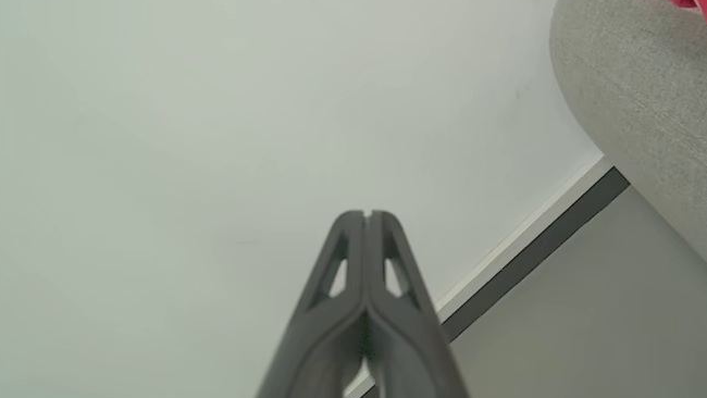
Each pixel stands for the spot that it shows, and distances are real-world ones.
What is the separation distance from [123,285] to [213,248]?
14.7cm

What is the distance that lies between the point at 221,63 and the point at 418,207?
30.3cm

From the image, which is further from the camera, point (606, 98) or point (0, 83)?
point (0, 83)

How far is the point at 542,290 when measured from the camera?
2.426 feet

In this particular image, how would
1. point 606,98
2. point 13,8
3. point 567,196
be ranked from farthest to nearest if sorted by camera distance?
1. point 567,196
2. point 13,8
3. point 606,98

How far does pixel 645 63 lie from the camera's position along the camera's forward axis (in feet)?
0.984

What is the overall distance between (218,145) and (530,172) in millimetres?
395

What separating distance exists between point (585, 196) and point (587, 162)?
0.155 feet

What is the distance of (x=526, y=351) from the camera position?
707mm

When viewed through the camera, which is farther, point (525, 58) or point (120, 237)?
point (120, 237)

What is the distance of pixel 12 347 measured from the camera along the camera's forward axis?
2.644 feet

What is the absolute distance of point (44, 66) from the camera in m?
0.586

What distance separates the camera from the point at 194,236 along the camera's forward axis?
710 mm

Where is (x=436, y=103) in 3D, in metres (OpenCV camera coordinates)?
(0.097, -0.113, 0.624)

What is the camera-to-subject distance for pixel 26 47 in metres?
0.574

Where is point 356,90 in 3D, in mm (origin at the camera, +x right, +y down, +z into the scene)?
(1, -125, 611)

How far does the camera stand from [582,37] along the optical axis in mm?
374

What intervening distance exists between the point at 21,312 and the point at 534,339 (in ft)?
2.389

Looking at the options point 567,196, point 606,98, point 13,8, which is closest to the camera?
point 606,98

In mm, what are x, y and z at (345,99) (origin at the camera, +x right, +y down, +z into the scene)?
(-12, -116, 616)

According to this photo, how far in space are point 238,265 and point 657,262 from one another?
53.4cm

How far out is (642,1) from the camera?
1.026ft

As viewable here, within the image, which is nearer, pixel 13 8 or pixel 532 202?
pixel 13 8
